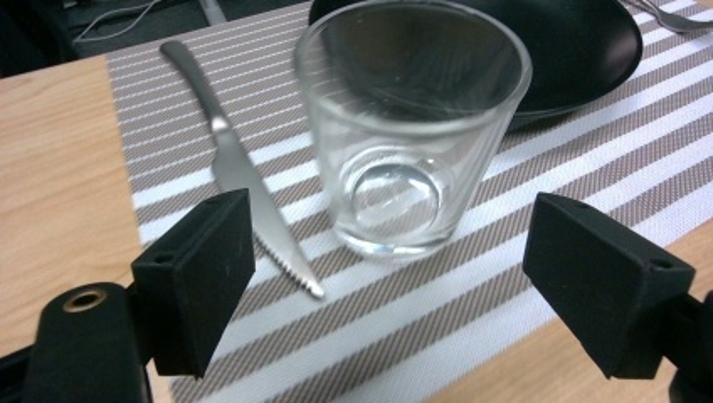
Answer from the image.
<question>Estimate the camera's range to the knife near (239, 172).</question>
<answer>7.7 inches.</answer>
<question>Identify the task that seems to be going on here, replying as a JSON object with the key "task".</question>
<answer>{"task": "handling or arranging tableware at a place setting"}</answer>
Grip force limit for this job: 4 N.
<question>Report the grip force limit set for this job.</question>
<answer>4 N</answer>
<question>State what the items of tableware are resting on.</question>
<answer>a striped placemat</answer>
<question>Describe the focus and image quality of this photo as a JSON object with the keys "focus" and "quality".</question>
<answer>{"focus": "somewhat soft", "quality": "low resolution, slightly blurry"}</answer>
